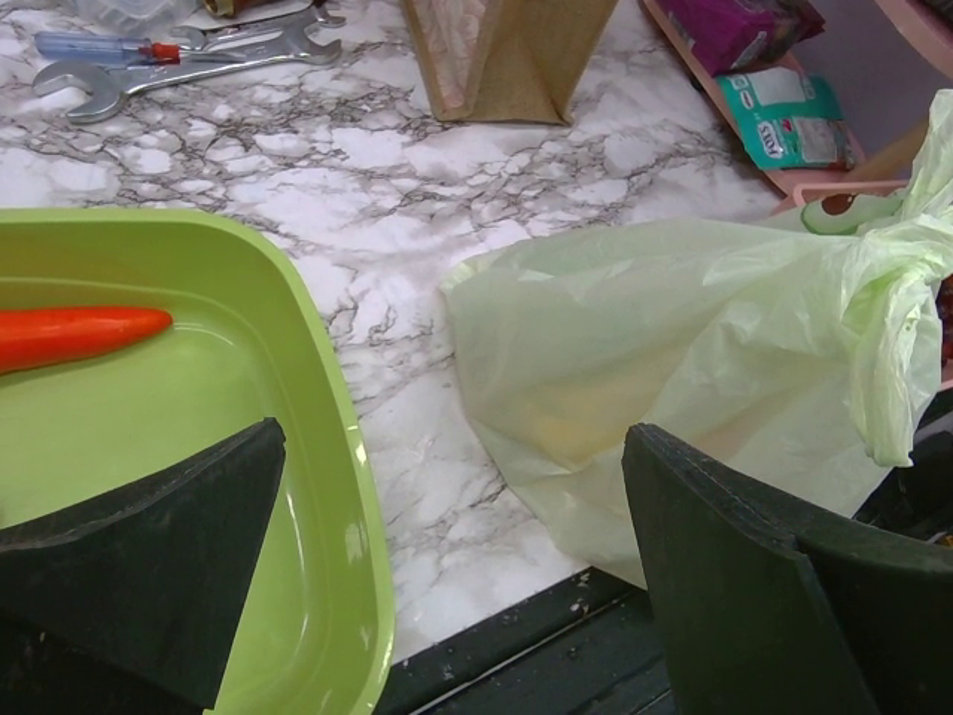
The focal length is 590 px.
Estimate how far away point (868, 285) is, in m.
0.20
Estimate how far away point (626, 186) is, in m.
0.56
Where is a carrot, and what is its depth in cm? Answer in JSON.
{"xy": [48, 335], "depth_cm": 30.8}
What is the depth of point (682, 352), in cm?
27.4
